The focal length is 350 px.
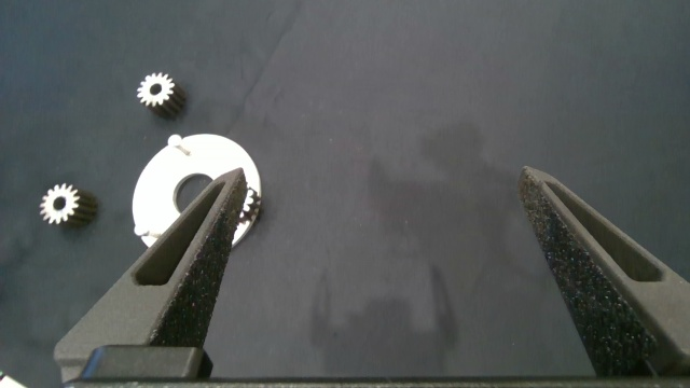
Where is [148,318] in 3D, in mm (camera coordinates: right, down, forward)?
(-40, 25, 69)

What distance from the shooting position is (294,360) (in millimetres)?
327

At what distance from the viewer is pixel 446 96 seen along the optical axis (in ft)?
1.26

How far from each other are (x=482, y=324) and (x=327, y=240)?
0.544 ft

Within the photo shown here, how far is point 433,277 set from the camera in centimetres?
33.6

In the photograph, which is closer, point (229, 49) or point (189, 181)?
point (189, 181)

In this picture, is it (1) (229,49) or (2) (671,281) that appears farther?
(1) (229,49)

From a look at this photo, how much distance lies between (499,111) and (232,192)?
0.34 m

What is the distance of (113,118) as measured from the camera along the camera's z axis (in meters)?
0.42

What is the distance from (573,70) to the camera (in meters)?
0.38

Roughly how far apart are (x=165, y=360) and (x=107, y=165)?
42.5 centimetres

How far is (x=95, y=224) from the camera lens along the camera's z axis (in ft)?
1.25

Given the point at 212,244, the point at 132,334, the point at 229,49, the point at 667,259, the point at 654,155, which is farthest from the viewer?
the point at 229,49

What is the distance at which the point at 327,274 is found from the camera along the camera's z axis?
0.35 meters

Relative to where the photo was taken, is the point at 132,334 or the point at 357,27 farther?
the point at 357,27

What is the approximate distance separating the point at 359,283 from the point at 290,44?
0.956 ft

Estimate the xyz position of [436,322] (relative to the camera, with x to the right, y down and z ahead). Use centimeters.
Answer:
(8.0, 11.9, 32.5)

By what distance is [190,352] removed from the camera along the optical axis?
0.06m

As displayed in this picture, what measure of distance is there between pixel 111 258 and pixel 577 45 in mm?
560

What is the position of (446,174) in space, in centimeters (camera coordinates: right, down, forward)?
(10.0, -2.1, 36.2)

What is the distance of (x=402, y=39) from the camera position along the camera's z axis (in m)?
0.41

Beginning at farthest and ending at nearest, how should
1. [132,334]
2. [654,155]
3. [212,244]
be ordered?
[654,155], [212,244], [132,334]

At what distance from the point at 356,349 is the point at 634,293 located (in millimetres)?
286
